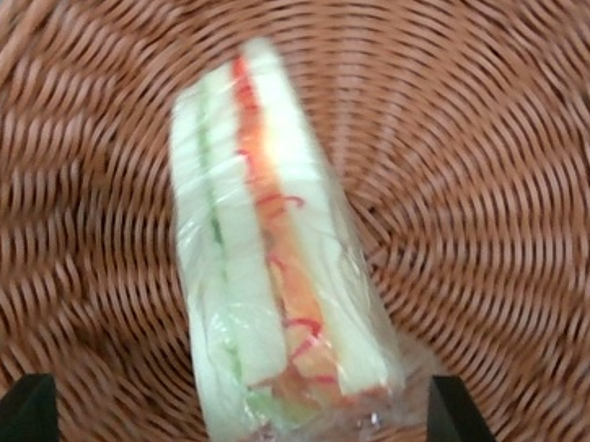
how wide would u say the plastic-wrapped triangular sandwich is
~55 millimeters.
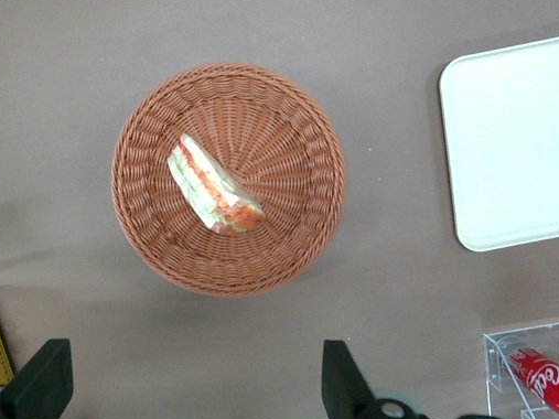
how wide would u say the small triangular white-bread sandwich is
~55 millimeters.
